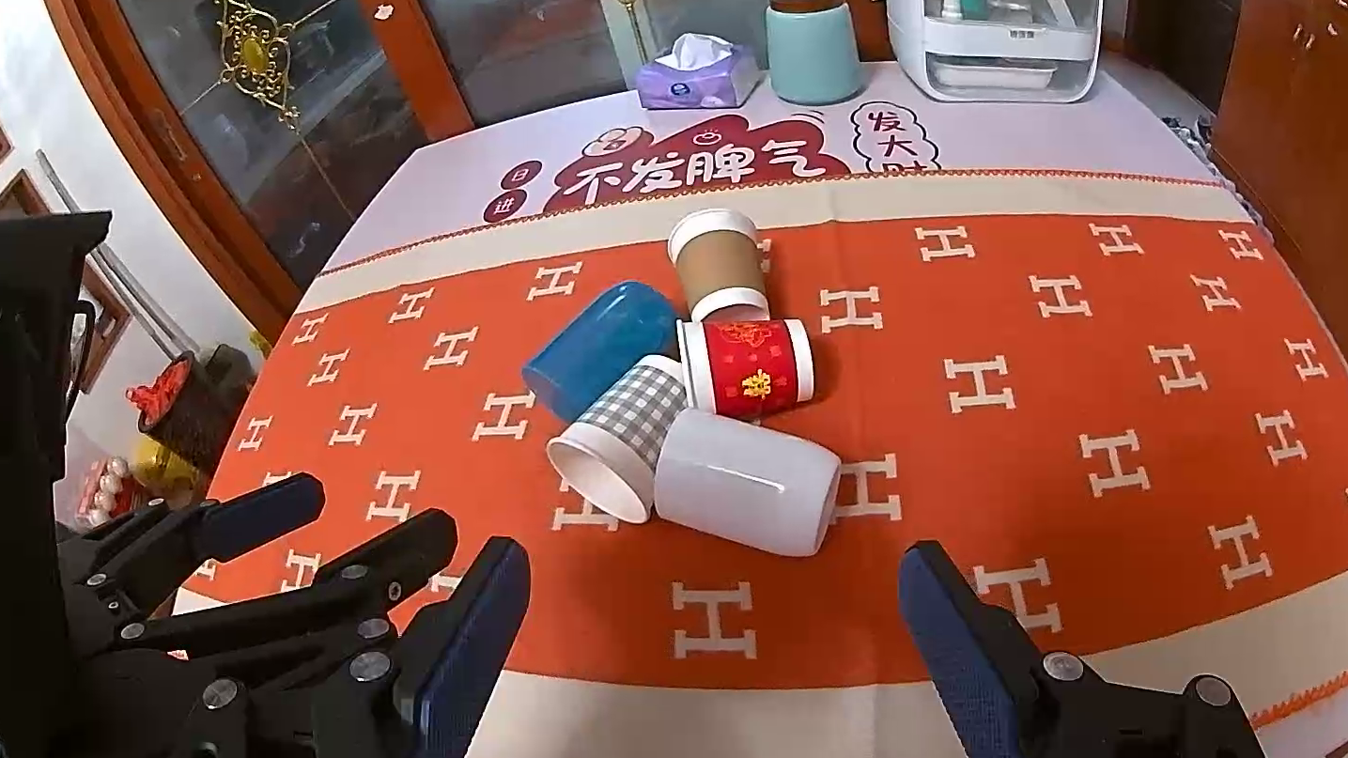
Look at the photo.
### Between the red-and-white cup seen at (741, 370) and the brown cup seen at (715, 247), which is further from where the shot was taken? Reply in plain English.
Of the brown cup seen at (715, 247) and the red-and-white cup seen at (741, 370), the more distant from the viewpoint is the brown cup.

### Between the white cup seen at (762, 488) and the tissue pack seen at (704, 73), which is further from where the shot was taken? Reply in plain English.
Of the tissue pack seen at (704, 73) and the white cup seen at (762, 488), the more distant from the viewpoint is the tissue pack.

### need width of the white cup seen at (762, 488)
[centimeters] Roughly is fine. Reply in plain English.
Measured across, the white cup seen at (762, 488) comes to 6 cm.

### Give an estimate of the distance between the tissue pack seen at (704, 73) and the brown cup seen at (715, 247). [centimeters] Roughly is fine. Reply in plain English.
Straight-line distance, the tissue pack seen at (704, 73) to the brown cup seen at (715, 247): 39 cm.

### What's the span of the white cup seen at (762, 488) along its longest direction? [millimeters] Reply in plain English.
Based on the photo, the length of the white cup seen at (762, 488) is estimated at 98 mm.

